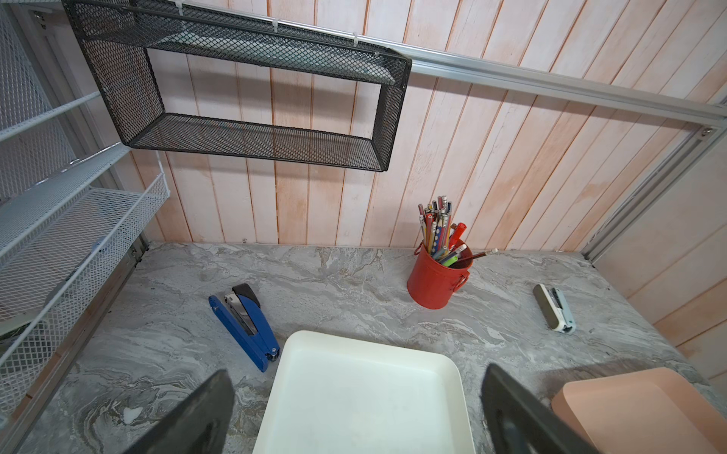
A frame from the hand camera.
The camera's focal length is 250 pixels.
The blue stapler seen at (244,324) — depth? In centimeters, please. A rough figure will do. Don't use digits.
forty-one centimetres
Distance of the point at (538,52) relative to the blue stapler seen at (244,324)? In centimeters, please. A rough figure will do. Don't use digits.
sixty-five centimetres
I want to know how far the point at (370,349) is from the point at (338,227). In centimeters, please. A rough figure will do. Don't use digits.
twenty-seven centimetres
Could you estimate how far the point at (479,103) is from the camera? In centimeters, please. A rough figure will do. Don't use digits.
forty-eight centimetres
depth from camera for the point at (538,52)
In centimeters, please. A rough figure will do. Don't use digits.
forty-four centimetres
